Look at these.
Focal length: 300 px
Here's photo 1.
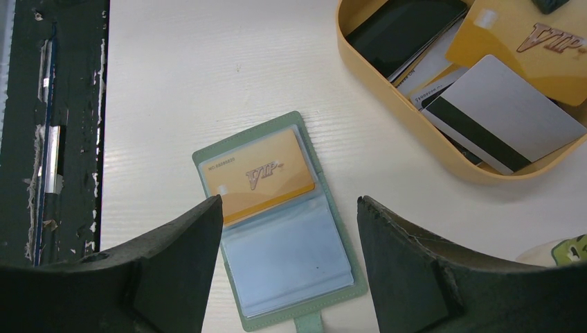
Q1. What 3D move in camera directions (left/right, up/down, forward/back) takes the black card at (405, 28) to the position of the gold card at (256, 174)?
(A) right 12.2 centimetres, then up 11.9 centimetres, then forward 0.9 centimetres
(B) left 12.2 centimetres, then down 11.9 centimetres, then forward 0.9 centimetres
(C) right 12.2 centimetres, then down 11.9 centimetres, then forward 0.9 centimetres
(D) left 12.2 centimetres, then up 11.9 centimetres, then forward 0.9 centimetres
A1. B

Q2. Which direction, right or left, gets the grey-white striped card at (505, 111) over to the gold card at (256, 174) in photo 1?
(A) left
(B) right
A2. A

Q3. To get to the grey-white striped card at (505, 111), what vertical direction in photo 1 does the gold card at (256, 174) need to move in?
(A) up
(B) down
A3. A

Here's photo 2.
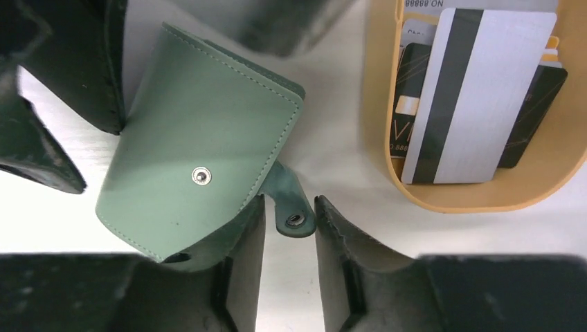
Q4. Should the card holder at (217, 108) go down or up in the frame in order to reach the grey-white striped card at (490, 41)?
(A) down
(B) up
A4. B

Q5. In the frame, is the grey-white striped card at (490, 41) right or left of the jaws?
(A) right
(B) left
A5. A

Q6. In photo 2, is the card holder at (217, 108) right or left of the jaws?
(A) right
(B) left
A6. B

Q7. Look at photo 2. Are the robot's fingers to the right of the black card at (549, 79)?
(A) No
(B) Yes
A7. A

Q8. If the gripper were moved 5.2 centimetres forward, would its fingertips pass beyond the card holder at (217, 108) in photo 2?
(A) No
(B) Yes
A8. B

